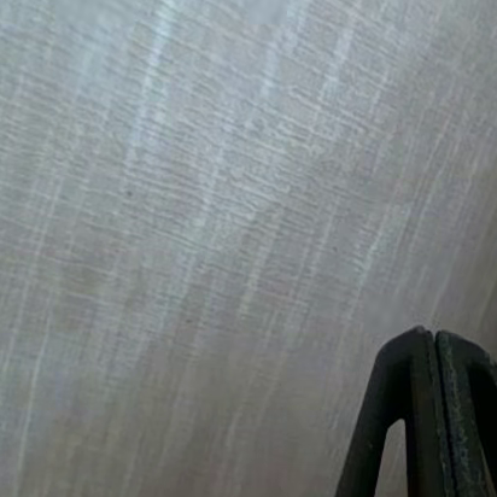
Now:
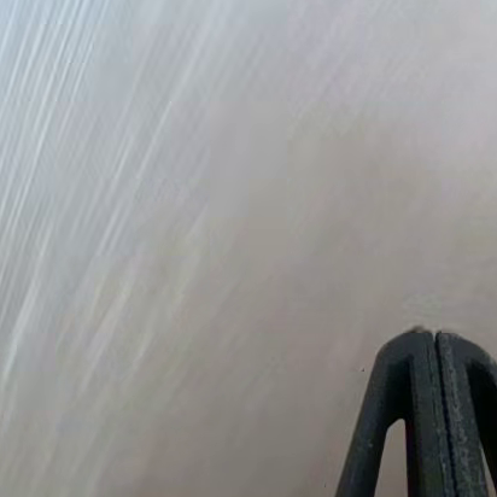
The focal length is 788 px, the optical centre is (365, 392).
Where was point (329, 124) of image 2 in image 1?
out of view
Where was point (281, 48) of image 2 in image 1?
out of view
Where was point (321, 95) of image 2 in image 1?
out of view
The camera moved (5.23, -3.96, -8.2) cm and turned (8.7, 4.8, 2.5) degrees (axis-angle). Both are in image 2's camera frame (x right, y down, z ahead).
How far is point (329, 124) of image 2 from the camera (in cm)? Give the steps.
Match in image 1: out of view, so can't triangulate
Depth by eye ≈ 25.7 cm
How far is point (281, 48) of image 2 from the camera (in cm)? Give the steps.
Match in image 1: out of view, so can't triangulate
Depth by eye ≈ 24.4 cm
